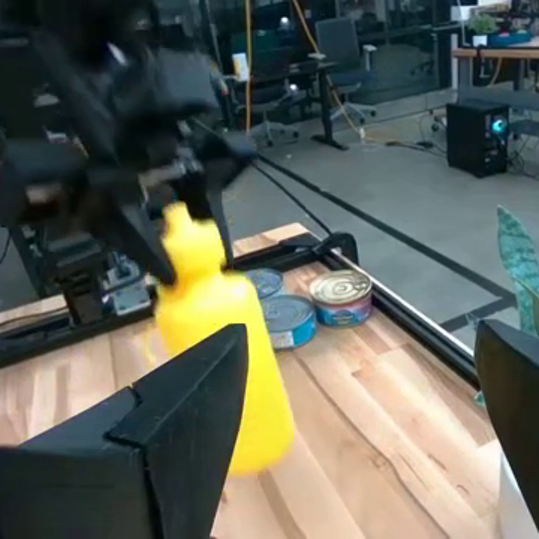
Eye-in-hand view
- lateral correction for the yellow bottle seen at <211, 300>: Left
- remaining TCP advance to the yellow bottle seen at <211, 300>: 19.7 centimetres
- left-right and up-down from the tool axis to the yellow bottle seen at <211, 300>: 8.7 centimetres left, then 7.8 centimetres down
